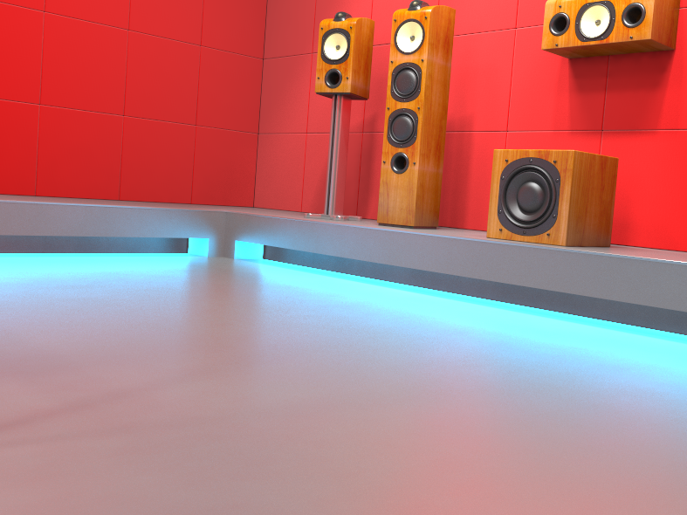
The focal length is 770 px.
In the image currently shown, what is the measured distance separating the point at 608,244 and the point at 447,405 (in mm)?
1895

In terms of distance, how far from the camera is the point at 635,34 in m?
3.09

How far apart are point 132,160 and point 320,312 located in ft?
8.35

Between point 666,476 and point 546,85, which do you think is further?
point 546,85

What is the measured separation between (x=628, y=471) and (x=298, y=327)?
1161 millimetres

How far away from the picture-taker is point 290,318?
7.68 feet

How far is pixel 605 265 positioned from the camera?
2.59m

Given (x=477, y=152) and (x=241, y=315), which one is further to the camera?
(x=477, y=152)

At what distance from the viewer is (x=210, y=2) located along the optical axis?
15.9ft

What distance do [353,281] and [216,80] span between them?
213 centimetres

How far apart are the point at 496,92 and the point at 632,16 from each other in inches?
32.7

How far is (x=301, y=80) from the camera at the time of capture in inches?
193

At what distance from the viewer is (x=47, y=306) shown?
222 centimetres

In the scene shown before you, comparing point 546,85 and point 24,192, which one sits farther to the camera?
point 24,192

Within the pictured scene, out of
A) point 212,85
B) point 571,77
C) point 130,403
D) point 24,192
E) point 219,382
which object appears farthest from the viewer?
point 212,85

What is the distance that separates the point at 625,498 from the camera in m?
1.06

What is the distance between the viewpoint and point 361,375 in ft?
5.47

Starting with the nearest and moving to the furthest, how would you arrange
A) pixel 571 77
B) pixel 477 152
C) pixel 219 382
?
pixel 219 382 < pixel 571 77 < pixel 477 152

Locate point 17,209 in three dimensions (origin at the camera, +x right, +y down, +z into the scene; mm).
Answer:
(-1434, -209, 3381)

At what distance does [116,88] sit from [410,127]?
6.33ft

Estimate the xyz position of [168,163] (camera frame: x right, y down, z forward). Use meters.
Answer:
(-1.09, -0.58, 4.78)

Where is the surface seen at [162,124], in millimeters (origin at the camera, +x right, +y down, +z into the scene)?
(-1109, -817, 4721)

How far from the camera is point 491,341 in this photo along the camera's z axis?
220 cm
